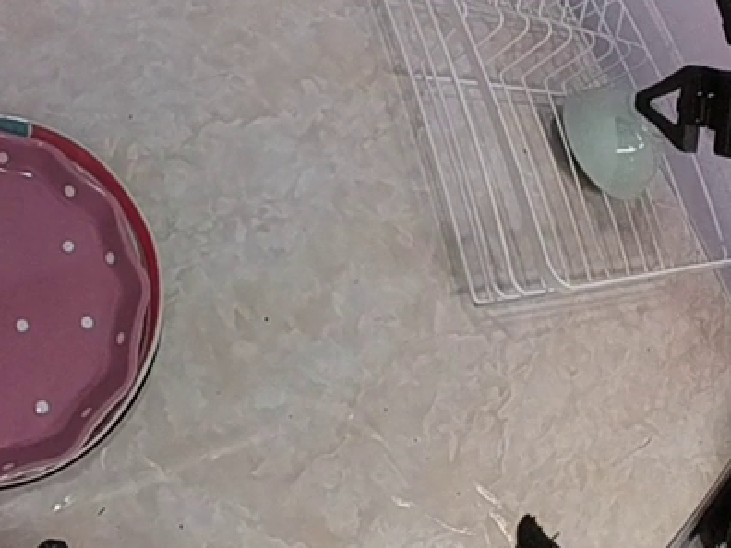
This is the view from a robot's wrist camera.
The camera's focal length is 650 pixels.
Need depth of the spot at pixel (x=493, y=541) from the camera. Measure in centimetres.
44.3
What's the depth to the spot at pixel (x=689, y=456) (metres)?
0.572
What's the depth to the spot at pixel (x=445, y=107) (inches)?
22.1
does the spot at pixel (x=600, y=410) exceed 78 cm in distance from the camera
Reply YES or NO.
NO.
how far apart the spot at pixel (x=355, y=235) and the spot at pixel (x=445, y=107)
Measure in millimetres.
168
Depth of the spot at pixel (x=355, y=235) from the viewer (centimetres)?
47.1
